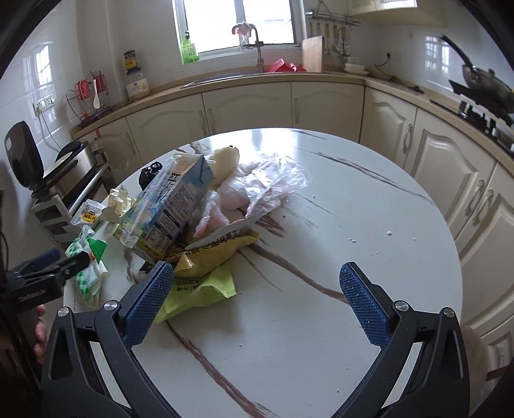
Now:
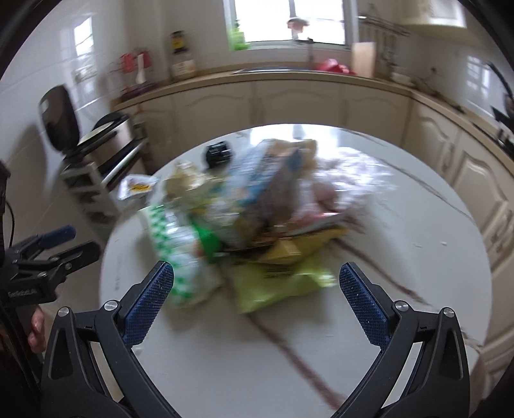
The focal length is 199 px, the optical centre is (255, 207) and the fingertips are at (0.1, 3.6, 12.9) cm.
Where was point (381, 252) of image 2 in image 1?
[302, 254]
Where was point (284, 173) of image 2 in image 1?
[187, 189]
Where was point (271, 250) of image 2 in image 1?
[177, 265]
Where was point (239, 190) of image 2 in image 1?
[141, 214]
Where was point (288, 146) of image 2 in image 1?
[193, 161]
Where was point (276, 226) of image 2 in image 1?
[185, 241]
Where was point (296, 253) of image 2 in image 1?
[189, 266]
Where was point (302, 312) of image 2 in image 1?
[213, 321]
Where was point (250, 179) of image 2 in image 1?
[152, 202]
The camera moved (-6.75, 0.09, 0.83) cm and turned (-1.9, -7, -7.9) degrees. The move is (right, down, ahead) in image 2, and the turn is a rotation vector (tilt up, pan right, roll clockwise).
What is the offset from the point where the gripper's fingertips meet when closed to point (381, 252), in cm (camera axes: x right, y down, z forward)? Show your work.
Match in image 1: (302, 254)
Lens distortion: too large to triangulate
Depth ≈ 17.0 cm
Right of the camera ≈ 12.9 cm
Down from the camera ≈ 4.6 cm
From the fingertips = (right, down, depth) - fingertips = (12.9, 4.6, 17.0) - (0.1, 3.6, 12.9) = (12.8, 1.0, 4.1) cm
Would closing now pinch that exact spot? no
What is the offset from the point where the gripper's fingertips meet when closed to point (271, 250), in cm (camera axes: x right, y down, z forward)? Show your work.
Match in image 1: (177, 265)
Lens distortion: too large to triangulate
Depth ≈ 15.8 cm
Right of the camera = (x - centre x) × depth / focal length = (271 - 255) × 15.8 / 199 = 1.3 cm
Down from the camera = (y - centre y) × depth / focal length = (250 - 207) × 15.8 / 199 = 3.4 cm
From the fingertips = (right, down, depth) - fingertips = (1.3, 3.4, 15.8) - (0.1, 3.6, 12.9) = (1.2, -0.2, 2.9) cm
Would closing now pinch that exact spot? no
